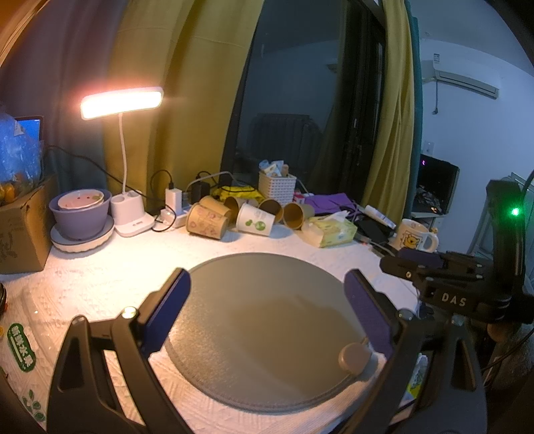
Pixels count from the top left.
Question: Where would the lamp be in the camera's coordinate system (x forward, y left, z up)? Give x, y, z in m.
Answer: (0.423, 0.331, -0.005)

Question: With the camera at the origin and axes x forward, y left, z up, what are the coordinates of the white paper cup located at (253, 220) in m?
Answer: (0.485, 0.030, -0.012)

